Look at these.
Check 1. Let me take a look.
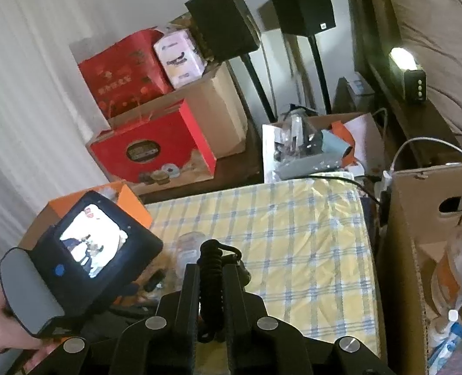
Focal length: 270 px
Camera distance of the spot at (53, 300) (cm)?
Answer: About 13.5 cm
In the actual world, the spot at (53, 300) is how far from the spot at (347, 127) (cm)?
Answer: About 78.8 cm
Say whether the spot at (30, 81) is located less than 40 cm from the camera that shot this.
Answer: No
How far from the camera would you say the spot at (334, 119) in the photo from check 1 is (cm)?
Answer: About 75.8 cm
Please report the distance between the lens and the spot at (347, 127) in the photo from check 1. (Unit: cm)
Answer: About 72.4 cm
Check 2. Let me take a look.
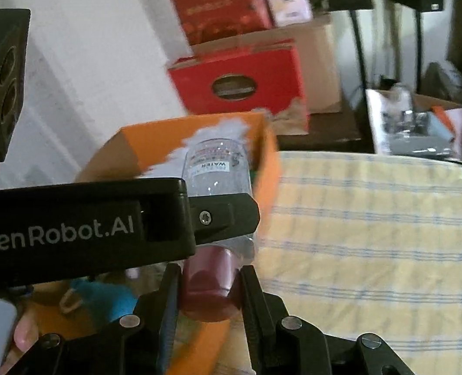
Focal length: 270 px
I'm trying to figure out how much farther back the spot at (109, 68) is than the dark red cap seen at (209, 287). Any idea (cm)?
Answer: About 30.9 cm
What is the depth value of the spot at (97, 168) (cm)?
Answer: About 36.3 cm
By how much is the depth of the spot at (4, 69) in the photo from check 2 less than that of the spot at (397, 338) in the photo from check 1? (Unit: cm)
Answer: 14.1 cm
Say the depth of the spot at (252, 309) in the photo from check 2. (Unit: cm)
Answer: About 8.4 cm
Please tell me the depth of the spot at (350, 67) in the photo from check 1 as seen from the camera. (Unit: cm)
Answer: About 95.6 cm
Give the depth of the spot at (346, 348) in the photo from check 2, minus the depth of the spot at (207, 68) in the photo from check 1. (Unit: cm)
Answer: -71.7 cm
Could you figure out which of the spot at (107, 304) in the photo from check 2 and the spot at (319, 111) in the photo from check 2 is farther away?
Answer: The spot at (319, 111) in the photo from check 2
